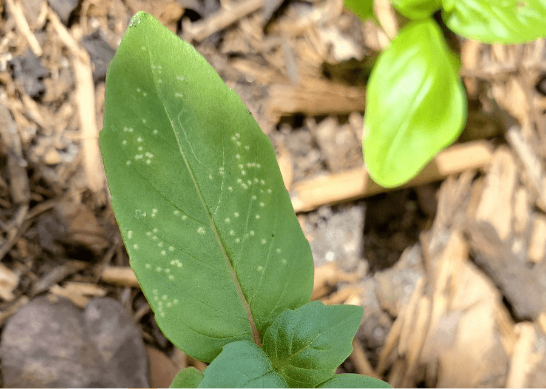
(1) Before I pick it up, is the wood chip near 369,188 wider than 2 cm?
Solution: No
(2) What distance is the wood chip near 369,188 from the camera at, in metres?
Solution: 0.178 m from the camera.
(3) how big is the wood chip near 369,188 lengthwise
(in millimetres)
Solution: 50 mm end to end.
